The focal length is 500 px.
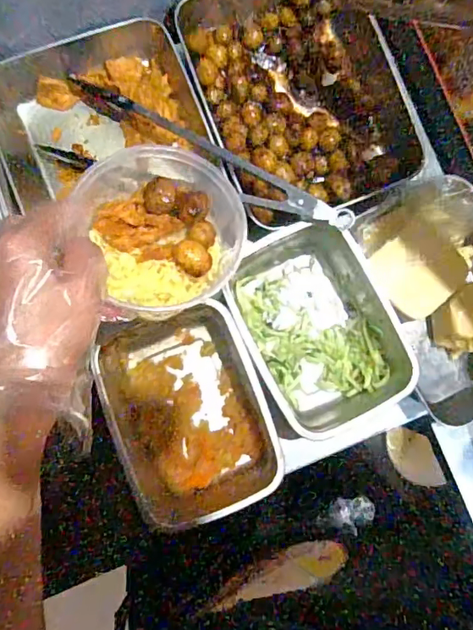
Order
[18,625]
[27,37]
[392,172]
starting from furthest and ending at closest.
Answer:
1. [392,172]
2. [27,37]
3. [18,625]

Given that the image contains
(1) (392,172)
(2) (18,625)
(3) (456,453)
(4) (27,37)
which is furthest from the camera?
(3) (456,453)

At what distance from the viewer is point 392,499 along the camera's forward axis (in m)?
0.448

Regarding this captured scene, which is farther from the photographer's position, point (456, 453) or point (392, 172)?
point (456, 453)

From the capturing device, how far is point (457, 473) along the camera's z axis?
570 millimetres

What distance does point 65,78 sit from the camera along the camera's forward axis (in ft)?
1.675

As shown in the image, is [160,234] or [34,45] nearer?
[160,234]

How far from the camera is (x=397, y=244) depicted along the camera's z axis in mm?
483

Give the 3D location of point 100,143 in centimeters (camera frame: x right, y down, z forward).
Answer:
(-14.5, -18.4, 53.0)

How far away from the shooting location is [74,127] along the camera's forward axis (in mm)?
525

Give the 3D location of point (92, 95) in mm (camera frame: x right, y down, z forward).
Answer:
(-151, -232, 522)

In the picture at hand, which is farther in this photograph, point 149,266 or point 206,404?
point 206,404

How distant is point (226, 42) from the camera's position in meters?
0.520

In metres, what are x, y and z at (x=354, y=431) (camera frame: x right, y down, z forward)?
(0.129, 0.127, 0.546)

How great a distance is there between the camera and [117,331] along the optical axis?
48.2 cm

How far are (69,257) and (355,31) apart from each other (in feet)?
1.388

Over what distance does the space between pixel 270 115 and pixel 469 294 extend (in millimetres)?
280

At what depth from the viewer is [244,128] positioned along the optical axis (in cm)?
51.3

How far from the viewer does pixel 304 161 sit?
519 mm

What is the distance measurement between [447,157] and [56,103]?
0.423 m

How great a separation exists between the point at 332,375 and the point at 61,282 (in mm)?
322

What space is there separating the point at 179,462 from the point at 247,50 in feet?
1.437

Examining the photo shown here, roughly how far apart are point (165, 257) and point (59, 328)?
125 mm
